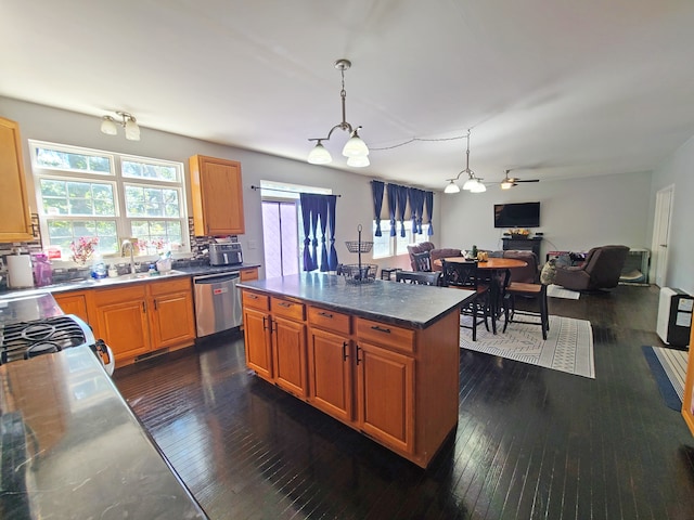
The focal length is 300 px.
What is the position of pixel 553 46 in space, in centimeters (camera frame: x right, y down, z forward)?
(138, -143, 201)

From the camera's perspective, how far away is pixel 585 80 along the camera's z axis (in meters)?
2.50

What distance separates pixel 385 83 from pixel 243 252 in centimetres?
303

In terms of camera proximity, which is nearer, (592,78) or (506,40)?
(506,40)

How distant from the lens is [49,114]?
288cm

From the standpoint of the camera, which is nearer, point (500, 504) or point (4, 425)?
point (4, 425)

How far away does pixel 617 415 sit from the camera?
2135 millimetres

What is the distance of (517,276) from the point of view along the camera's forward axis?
608cm

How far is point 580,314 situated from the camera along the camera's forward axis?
4.45 m

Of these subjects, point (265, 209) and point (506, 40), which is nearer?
point (506, 40)

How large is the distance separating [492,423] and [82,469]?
2.27 meters

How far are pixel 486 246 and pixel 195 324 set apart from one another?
8388 mm

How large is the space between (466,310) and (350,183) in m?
3.53

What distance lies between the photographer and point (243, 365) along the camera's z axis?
3.00 meters

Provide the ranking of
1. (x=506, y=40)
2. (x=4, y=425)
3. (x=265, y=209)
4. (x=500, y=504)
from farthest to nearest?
1. (x=265, y=209)
2. (x=506, y=40)
3. (x=500, y=504)
4. (x=4, y=425)

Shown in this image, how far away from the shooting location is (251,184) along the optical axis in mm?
4484

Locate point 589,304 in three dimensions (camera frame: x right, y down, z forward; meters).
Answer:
(4.02, 0.75, 5.00)

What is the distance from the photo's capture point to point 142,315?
10.1 feet

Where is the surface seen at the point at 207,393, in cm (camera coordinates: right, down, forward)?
(-116, 111, 250)

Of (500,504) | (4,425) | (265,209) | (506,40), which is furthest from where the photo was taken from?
(265,209)

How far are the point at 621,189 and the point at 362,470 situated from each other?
359 inches

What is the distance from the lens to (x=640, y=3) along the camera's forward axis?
64.9 inches

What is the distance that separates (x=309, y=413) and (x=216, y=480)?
0.73 meters
